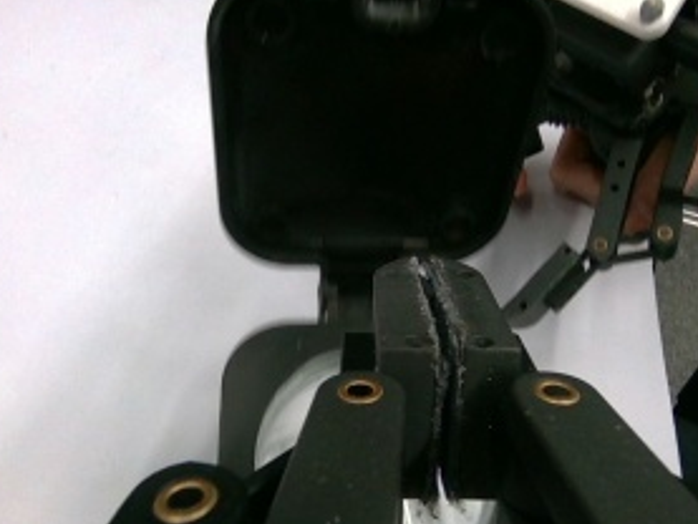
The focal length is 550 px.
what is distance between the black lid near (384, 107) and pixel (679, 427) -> 34.9 centimeters
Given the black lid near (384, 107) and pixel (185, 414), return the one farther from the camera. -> Pixel (185, 414)
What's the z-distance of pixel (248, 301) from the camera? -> 24.7 centimeters
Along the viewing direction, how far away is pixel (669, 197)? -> 18.7 centimeters
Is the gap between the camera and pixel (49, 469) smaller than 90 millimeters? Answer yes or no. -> No
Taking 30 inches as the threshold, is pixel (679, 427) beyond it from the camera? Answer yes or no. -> No
